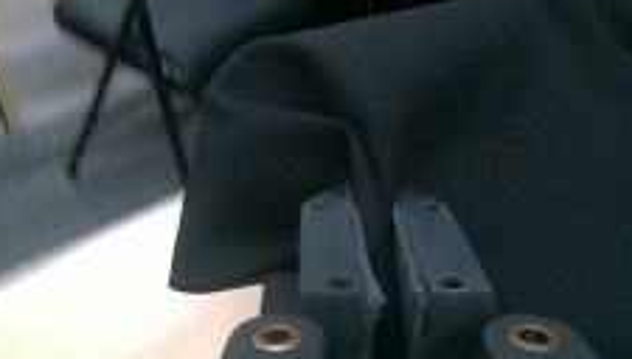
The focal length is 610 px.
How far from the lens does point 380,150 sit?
131mm

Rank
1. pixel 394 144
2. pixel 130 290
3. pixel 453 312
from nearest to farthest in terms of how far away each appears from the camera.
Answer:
pixel 453 312, pixel 394 144, pixel 130 290

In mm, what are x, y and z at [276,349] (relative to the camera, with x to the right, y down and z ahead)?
(-5, 20, 71)

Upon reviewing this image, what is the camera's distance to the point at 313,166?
14.1cm

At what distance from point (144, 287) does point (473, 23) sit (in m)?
0.29

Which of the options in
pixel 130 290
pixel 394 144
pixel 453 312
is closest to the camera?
pixel 453 312

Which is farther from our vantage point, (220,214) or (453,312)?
(220,214)

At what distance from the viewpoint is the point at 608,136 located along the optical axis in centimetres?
18.5

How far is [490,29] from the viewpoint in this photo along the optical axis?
0.17m

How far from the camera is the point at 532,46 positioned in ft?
0.58

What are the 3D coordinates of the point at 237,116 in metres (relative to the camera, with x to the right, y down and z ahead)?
(-0.018, -0.015, 0.142)

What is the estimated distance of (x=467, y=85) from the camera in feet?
0.54

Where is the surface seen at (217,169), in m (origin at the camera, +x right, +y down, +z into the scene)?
(-0.024, -0.002, 0.148)

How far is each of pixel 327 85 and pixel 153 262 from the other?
0.30m

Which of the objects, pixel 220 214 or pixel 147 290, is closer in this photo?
pixel 220 214

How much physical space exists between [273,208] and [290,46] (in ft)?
0.13

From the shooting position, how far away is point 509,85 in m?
0.17

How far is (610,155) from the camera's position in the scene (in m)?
0.18

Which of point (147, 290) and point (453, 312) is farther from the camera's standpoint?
point (147, 290)

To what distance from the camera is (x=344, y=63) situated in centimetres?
14.1

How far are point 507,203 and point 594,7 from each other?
0.07m

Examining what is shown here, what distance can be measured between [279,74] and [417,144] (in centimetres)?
3.7

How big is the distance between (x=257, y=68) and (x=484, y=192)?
0.224 ft
